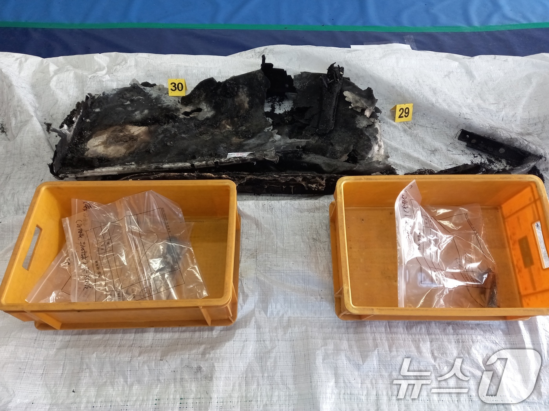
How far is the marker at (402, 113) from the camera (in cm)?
150.8
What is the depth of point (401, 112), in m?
1.479
